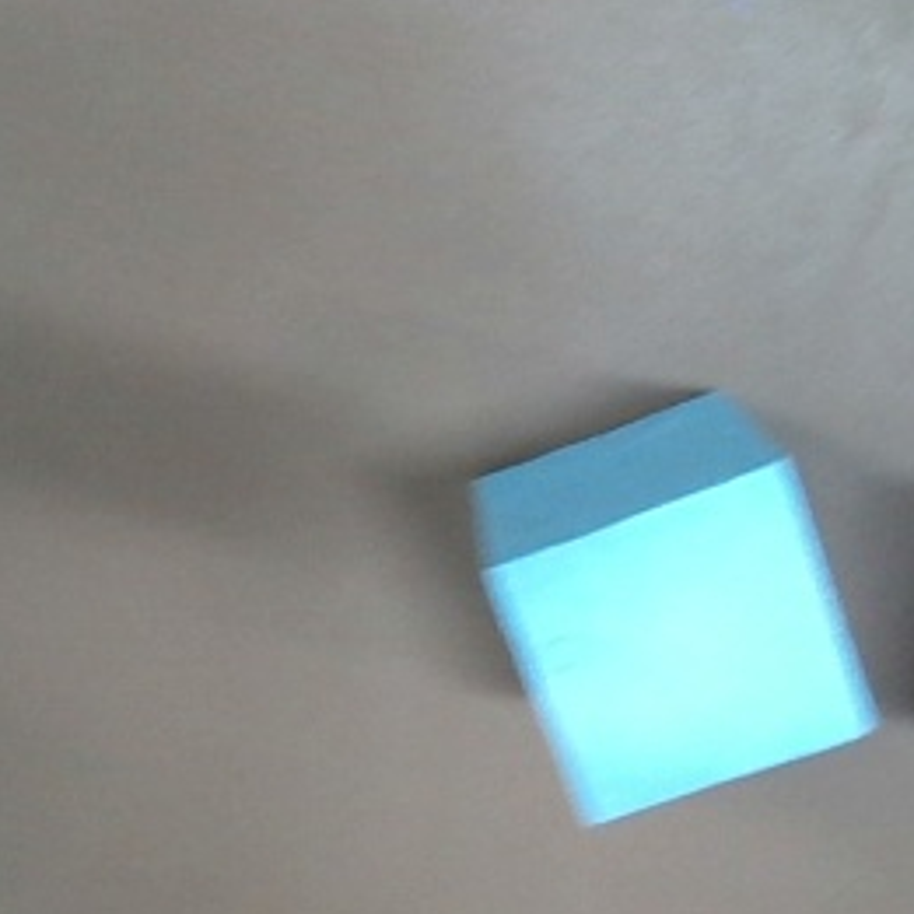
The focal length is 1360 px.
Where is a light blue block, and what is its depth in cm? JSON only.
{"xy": [674, 611], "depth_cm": 26.6}
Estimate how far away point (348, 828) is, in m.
0.349
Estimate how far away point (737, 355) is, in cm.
30.6
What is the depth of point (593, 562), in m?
0.265
